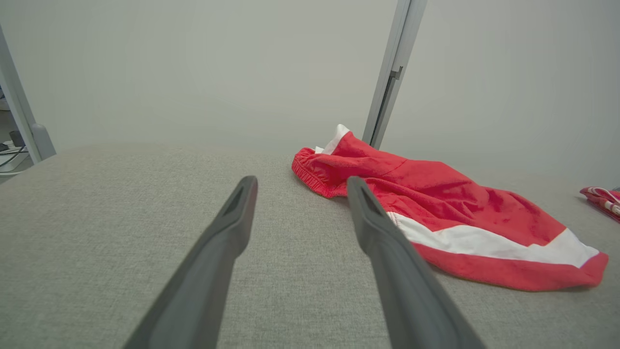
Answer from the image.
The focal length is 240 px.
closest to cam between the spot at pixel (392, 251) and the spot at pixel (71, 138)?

The spot at pixel (392, 251).

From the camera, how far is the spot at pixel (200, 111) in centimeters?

About 66.8 cm.

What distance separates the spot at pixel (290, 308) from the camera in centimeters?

About 18.1 cm.

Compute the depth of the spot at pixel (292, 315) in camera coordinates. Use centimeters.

About 17.7 cm.

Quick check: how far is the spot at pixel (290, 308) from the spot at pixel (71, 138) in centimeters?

About 89.1 cm.

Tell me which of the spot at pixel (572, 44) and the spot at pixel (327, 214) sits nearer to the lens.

The spot at pixel (327, 214).

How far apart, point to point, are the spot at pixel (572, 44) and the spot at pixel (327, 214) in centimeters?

About 85.8 cm.

